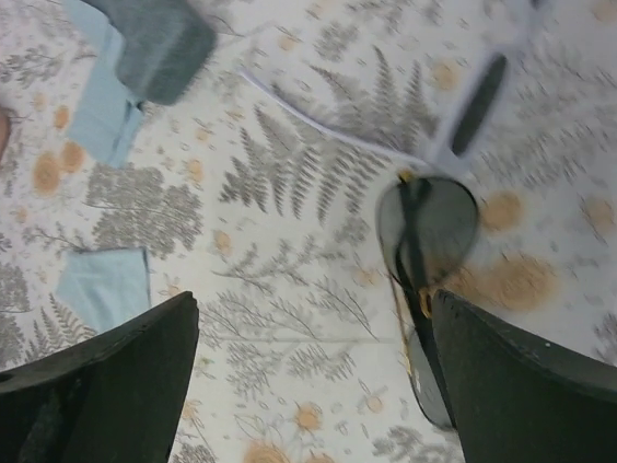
(1) Determine the distance from the spot at pixel column 422, row 386 to the spot at pixel column 560, row 65. (Unit: cm) Number only.
Solution: 18.6
(2) Determine the distance from the spot at pixel column 260, row 392 to the spot at pixel column 108, row 289. (Unit: cm) Number only.
Solution: 16.3
(3) Determine the distance from the spot at pixel column 193, row 420 to the spot at pixel column 307, row 161. (Unit: cm) Number only.
Solution: 21.1
(4) What's the camera depth reading for the spot at pixel column 422, row 386 in cm? Number only.
Solution: 24.2
(5) which is nearer, the spot at pixel column 193, row 420 or the spot at pixel column 362, row 256
Solution: spot at pixel column 362, row 256
(6) Checking: how far is the spot at pixel column 260, row 392 from my camera right now in cm? Number only.
Solution: 29.1
(7) Does the camera see the spot at pixel column 108, row 289 from a shorter distance than the spot at pixel column 307, row 161? Reply YES or NO.
Solution: NO.
